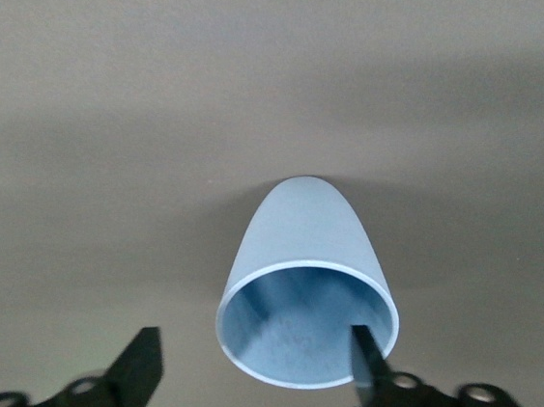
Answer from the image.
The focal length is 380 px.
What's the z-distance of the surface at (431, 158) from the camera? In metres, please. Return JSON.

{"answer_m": 0.226}

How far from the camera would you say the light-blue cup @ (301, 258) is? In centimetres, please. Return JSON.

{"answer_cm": 13.7}

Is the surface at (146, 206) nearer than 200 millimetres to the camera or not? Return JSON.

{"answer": false}

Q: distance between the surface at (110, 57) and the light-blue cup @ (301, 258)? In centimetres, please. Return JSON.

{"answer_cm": 16.0}

